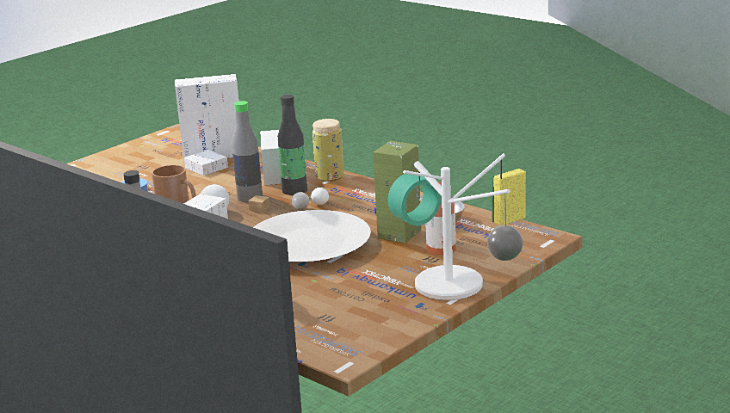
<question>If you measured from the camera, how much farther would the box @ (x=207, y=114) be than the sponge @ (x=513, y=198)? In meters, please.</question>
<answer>0.64</answer>
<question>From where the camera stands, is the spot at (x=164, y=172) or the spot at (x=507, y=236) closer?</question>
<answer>spot at (x=507, y=236)</answer>
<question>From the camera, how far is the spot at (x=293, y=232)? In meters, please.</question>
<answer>2.59</answer>
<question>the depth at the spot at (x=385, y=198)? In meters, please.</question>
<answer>2.50</answer>
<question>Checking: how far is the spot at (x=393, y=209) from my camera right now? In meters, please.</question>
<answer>2.35</answer>
